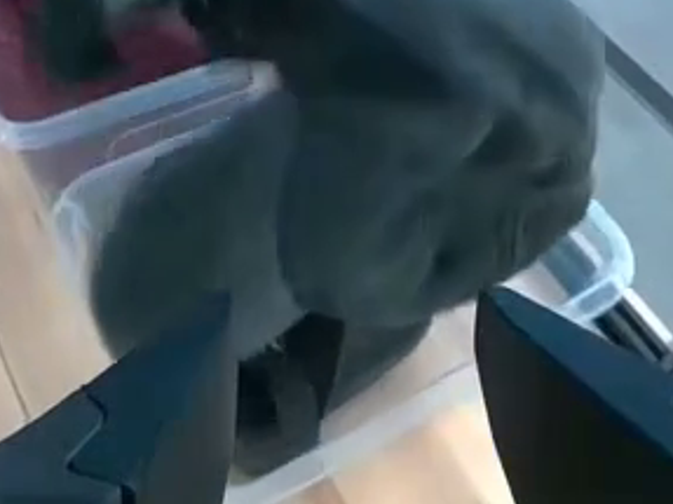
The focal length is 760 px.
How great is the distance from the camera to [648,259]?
1.569 metres

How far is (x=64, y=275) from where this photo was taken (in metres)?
0.519

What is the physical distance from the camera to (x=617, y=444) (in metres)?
0.071

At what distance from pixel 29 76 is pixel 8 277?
151 mm

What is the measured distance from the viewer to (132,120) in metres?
0.417

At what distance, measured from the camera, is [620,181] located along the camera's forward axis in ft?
5.435

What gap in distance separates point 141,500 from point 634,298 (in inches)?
21.29

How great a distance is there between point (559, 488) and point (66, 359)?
454mm

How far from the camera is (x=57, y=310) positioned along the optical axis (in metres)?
0.506

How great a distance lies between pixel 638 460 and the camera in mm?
68

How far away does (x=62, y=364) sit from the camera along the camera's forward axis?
48.7 centimetres

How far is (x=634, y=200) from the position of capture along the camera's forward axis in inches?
64.44

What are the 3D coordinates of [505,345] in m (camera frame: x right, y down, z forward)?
(0.021, 0.011, 0.096)

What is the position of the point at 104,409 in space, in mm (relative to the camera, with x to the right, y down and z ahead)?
(-22, 15, 71)

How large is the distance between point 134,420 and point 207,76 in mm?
381

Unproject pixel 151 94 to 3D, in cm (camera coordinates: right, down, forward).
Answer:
(-10.4, -8.8, 41.7)

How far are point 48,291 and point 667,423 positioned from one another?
0.497 meters
